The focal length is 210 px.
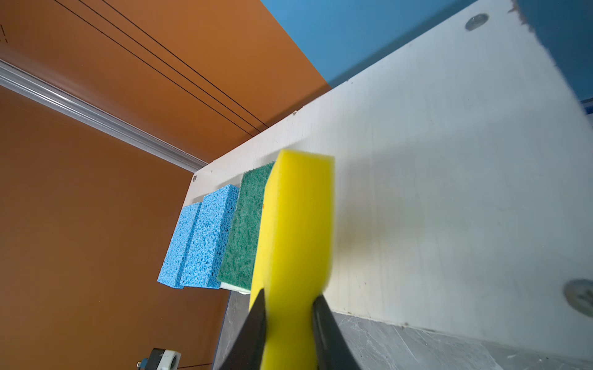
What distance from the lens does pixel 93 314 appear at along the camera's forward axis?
1.870ft

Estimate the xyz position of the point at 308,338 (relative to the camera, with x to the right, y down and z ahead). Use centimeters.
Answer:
(0.7, 5.3, 7.4)

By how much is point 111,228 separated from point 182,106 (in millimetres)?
415

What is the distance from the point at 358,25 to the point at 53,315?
2.938 feet

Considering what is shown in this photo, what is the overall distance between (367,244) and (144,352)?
2.736 ft

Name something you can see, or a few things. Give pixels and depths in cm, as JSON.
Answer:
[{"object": "bright yellow sponge", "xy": [298, 224], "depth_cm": 8.3}]

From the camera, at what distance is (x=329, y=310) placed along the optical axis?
7.7cm

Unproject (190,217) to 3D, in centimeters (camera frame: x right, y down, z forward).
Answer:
(-16.3, 5.9, 34.3)

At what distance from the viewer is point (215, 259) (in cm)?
24.3

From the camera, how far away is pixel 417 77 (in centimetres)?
16.1

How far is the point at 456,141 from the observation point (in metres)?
0.125

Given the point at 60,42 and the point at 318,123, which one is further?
the point at 60,42

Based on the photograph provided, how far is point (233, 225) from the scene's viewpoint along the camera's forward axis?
22.9 centimetres

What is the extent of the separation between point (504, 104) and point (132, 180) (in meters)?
0.841

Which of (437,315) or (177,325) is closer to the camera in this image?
(437,315)

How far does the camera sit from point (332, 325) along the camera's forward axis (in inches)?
2.73

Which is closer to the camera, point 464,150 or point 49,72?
point 464,150

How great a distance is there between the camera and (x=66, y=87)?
1.809 ft
